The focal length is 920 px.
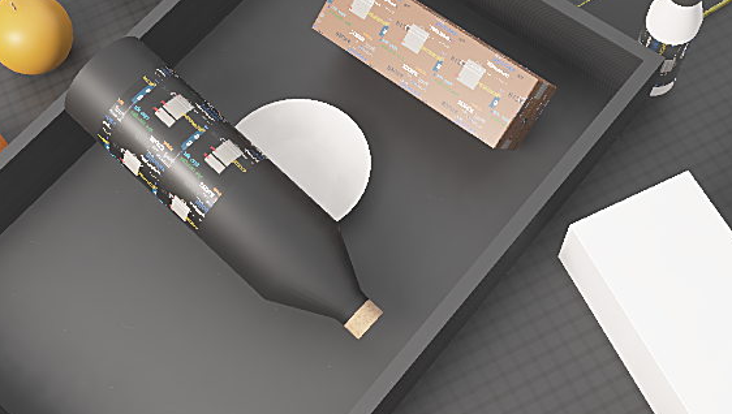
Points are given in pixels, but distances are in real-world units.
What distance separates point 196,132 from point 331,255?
14.7cm

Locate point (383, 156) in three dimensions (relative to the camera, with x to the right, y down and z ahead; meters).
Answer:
(0.016, -0.047, 0.865)

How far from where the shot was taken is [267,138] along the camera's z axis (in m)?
0.87

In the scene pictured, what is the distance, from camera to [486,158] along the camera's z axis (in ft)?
2.82

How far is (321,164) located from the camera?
86.0cm

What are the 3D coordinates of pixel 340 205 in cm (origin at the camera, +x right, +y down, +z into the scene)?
(-2.3, -0.2, 82.8)

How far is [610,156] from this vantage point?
85.7 cm

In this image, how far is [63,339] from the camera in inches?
31.64

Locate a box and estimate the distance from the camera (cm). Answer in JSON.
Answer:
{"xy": [433, 59], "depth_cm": 80.9}

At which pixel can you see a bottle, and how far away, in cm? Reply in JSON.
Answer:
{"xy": [218, 182], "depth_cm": 72.7}

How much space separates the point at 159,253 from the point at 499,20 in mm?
397

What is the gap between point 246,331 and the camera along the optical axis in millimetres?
799

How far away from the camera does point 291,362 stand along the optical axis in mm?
785

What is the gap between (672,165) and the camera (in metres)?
0.85
